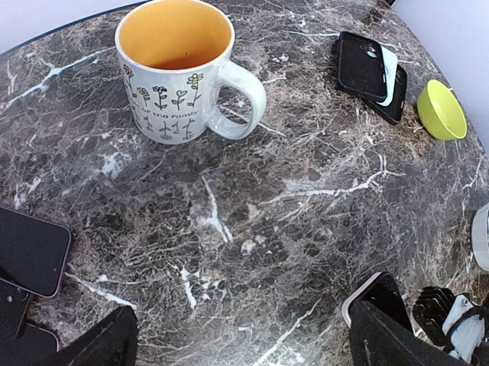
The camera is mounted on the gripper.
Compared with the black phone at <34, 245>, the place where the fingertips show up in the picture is lower.
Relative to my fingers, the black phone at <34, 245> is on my left.
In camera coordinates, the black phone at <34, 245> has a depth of 0.192 meters.
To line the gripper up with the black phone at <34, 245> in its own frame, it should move 0.196 meters left and 0.045 meters down.
